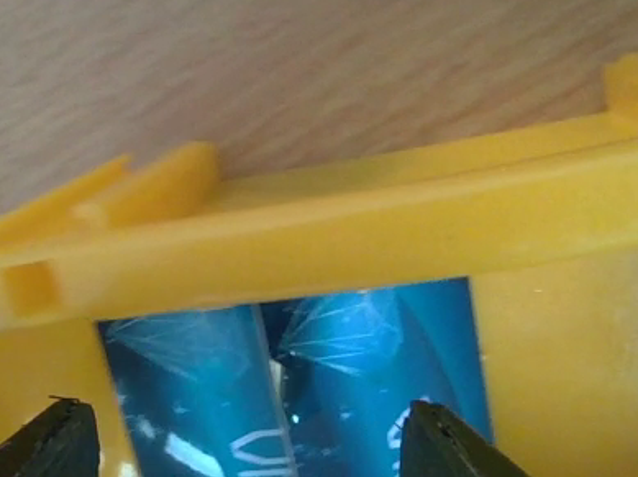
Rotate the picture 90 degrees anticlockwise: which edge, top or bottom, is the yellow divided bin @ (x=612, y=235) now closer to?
top

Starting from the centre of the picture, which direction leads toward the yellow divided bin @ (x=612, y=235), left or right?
right

